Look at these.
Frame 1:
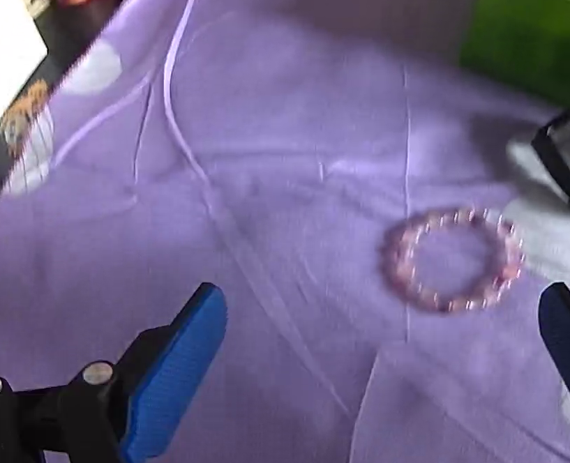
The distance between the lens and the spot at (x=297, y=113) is 22.3 cm.
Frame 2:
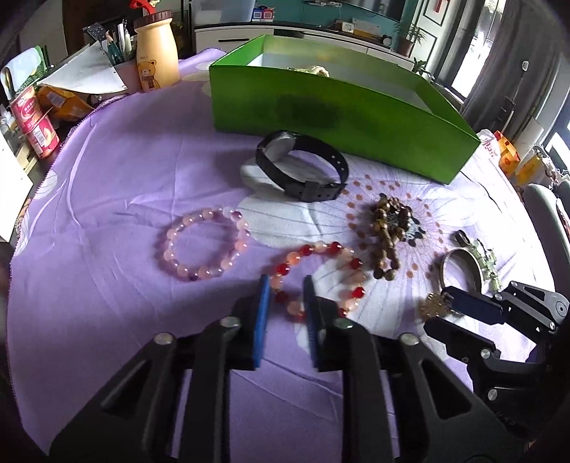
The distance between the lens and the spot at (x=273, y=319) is 12.0 cm.
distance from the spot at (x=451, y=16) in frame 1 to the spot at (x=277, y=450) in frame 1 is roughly 28.0 cm
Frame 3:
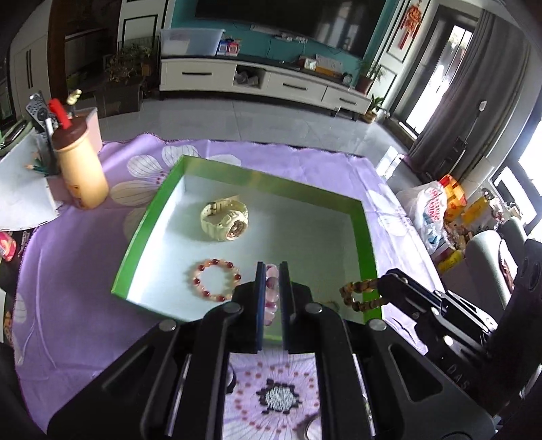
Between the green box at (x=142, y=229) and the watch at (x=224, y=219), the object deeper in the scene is the watch.
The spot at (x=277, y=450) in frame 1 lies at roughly 15.7 cm from the camera.
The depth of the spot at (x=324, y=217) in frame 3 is 33.1 cm.
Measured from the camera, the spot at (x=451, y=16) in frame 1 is 25.2 cm away.
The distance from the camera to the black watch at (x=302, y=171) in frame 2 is 18.4 cm.
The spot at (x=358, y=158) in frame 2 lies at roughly 20.5 cm from the camera.
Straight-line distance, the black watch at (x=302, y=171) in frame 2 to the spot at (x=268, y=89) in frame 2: 7.8 cm.
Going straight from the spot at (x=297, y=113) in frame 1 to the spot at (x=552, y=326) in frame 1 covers 16.8 cm.
